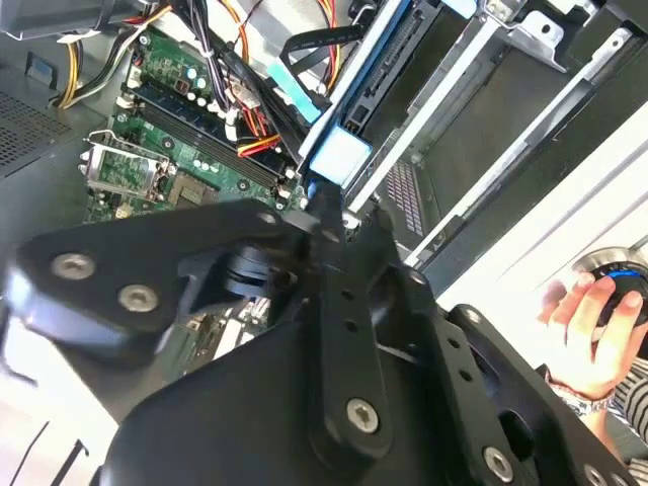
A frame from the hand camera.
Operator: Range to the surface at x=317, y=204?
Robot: Approximately 0.141 m.
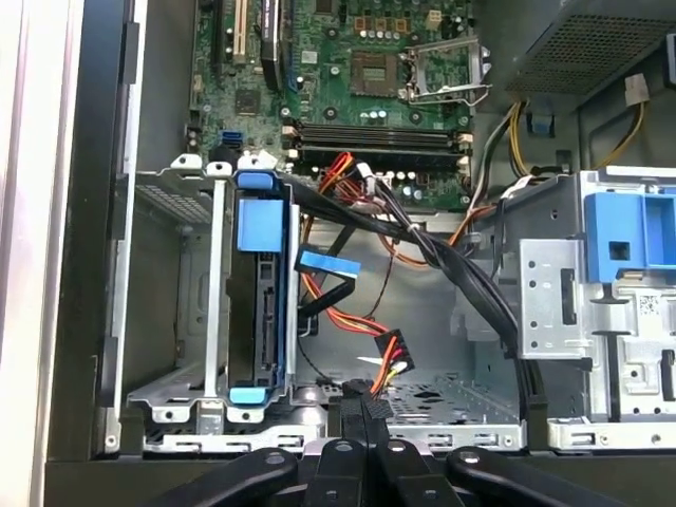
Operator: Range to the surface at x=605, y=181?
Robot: Approximately 0.216 m.
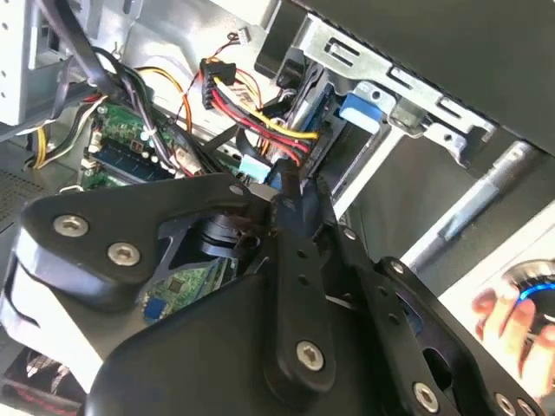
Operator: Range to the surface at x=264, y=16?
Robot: Approximately 0.117 m.
